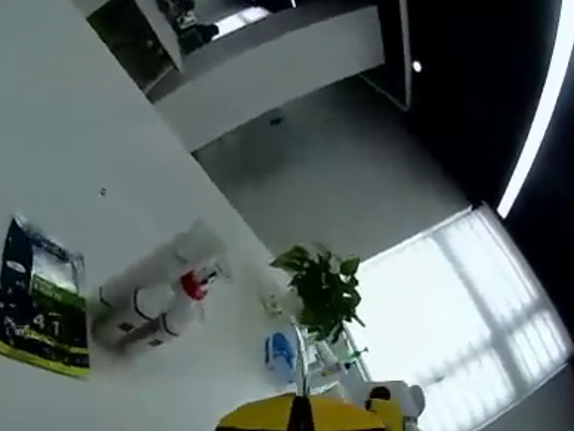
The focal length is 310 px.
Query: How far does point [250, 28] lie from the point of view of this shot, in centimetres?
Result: 261.5 centimetres
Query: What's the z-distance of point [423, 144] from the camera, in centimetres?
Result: 306.7 centimetres
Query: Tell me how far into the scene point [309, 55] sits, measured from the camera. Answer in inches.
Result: 101.9 inches
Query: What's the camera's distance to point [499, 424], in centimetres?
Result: 163.7 centimetres
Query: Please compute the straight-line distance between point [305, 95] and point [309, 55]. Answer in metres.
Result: 1.247 metres
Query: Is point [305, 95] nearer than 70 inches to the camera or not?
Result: no
